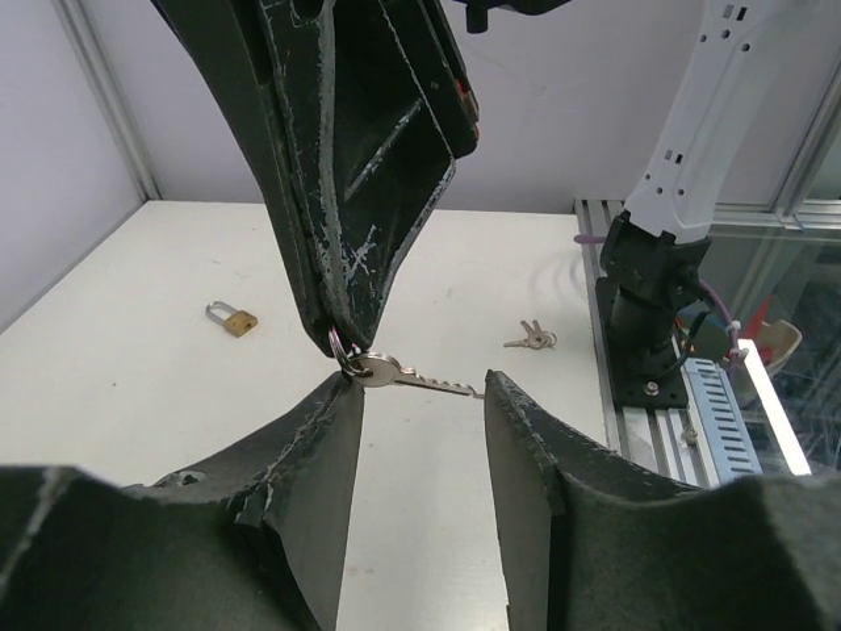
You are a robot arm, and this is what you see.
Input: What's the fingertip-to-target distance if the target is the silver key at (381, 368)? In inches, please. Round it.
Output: About 1 inch.
